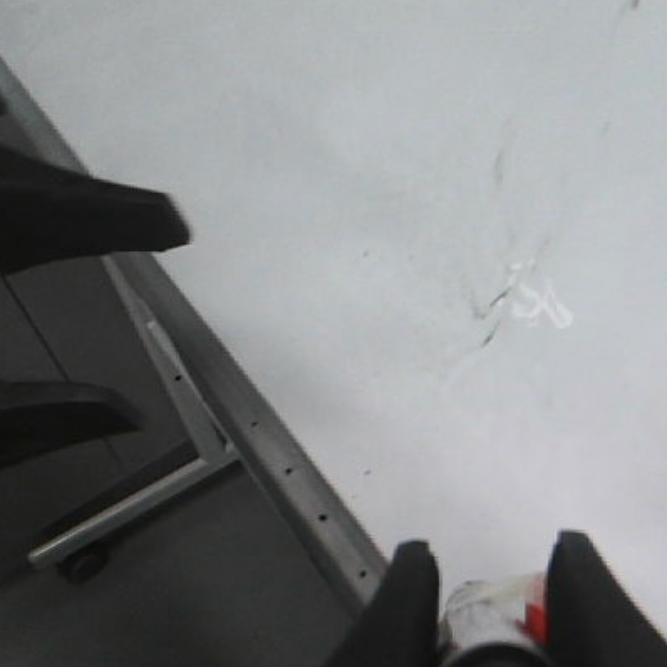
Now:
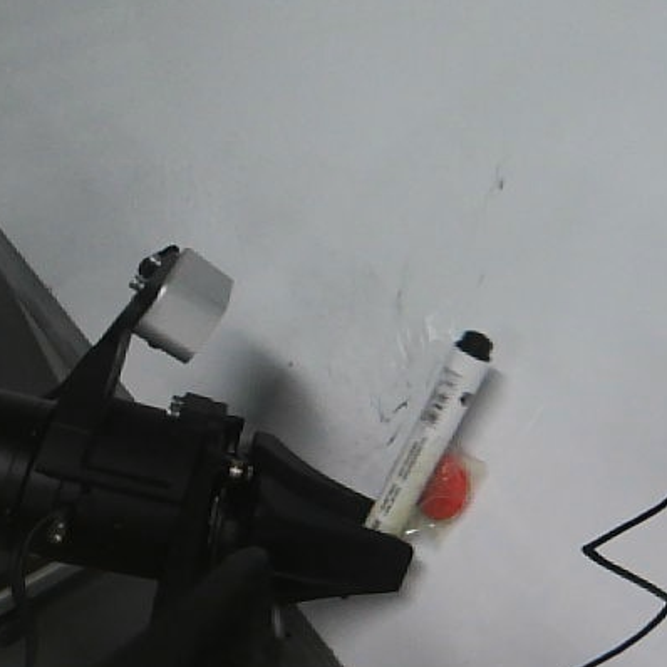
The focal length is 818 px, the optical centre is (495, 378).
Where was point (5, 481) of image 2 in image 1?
moved
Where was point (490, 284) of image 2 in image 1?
[618, 136]
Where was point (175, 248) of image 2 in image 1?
moved
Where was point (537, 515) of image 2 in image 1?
out of view
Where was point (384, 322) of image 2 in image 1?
[479, 195]
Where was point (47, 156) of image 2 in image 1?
[96, 37]
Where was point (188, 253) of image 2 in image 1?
moved
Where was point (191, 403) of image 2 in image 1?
moved
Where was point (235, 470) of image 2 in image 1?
moved
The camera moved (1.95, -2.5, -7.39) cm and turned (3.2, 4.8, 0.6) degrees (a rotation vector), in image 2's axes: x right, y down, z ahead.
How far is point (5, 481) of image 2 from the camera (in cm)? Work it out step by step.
Same point in image 1: it moved, so can't triangulate
Estimated depth ≈ 26.7 cm
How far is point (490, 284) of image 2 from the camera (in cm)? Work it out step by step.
Same point in image 1: (618, 136)
Lens distortion: small
Without the rotation = (618, 136) rotated by (-3.2, -4.8, -0.6) degrees = (545, 186)
Shift in y = 186 - 284 = -98 px
Pixels from centre = 186 - 378 = -192 px
Depth = (focal length · move down - pixels from centre · move ahead) / shift = (818 · (-2.5) - (-192) · (-7.39)) / (-98) = (-2045 - 1418.88) / (-98) = -3463.88 / (-98) = 35.3 cm
